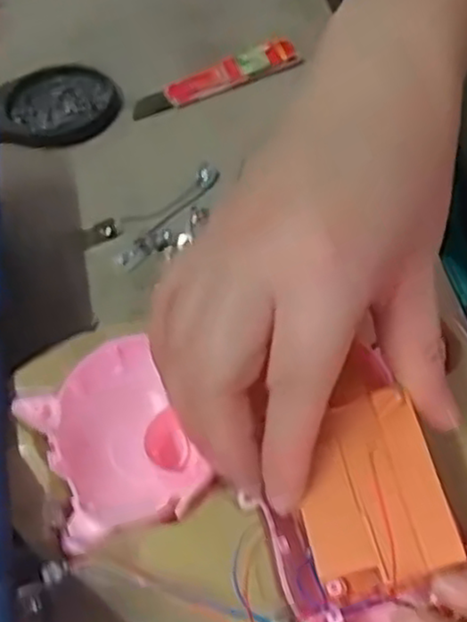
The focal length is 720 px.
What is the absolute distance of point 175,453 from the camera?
0.273 meters

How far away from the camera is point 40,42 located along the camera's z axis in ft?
1.629

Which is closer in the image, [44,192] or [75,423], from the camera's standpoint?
[75,423]

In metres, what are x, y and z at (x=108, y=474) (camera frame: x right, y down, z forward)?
(-0.047, 0.063, 0.274)

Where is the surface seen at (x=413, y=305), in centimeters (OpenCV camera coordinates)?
(5.6, -0.1, 22.0)

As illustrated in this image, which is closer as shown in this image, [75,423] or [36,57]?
[75,423]

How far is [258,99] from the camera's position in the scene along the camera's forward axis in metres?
0.445

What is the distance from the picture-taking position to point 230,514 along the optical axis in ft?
0.751

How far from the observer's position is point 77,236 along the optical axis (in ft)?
1.273

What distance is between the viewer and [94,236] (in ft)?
1.261

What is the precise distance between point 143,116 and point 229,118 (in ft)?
0.165

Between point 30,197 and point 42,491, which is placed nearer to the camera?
point 42,491

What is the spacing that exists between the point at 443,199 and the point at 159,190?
8.48 inches

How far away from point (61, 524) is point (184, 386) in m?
0.088

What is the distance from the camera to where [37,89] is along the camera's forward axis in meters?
0.459

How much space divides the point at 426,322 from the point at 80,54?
14.60 inches

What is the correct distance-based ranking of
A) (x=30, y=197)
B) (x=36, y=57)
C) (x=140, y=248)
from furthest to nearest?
1. (x=36, y=57)
2. (x=30, y=197)
3. (x=140, y=248)

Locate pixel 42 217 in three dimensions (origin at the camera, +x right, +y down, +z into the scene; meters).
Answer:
(-0.099, -0.047, 0.400)

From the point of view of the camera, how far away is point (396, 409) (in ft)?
0.731

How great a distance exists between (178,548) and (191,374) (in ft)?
0.203

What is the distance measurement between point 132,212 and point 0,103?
0.119 metres

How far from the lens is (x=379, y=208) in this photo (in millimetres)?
206

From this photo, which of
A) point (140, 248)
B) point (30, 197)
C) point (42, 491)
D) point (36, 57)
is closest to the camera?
point (42, 491)
